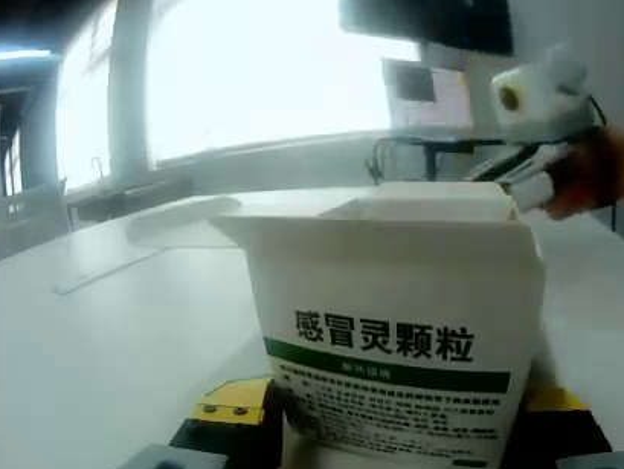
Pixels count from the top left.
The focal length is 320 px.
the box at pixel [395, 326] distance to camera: 0.079 m
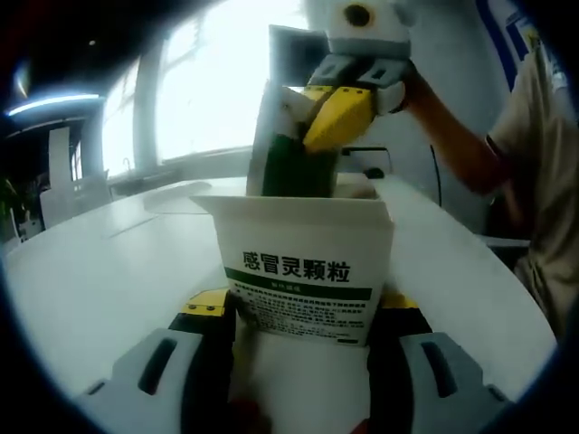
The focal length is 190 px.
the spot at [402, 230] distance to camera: 0.246 m
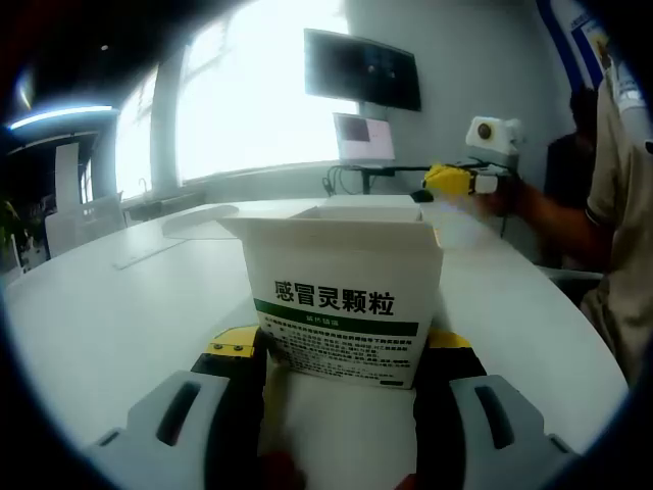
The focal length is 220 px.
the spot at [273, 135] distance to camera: 1.457 m
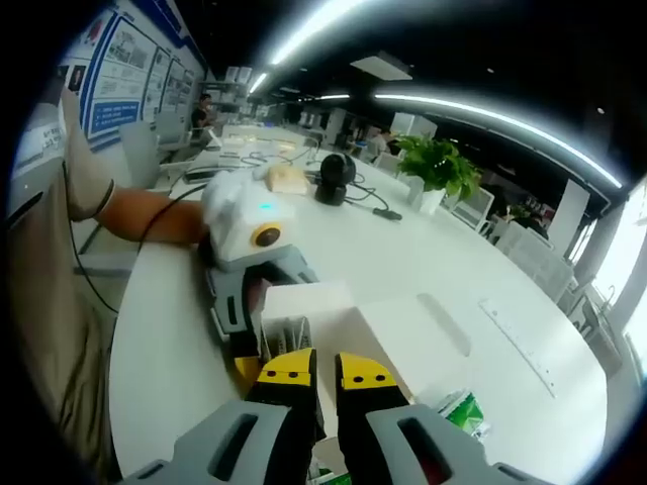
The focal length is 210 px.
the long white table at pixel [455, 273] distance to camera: 0.443 m
